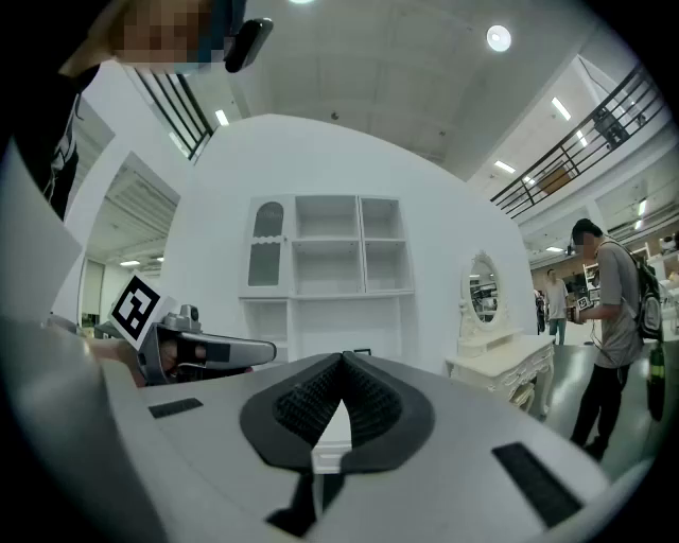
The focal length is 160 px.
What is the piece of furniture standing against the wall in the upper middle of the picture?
It is a white cabinet with open shelves.
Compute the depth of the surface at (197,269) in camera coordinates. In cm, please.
101.7 cm
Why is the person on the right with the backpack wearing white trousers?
The trousers of the person with the backpack are actually black, not white.
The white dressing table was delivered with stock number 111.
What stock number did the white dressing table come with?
The white dressing table came with stock number 111.
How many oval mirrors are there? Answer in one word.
One.
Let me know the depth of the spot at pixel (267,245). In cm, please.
90.5 cm
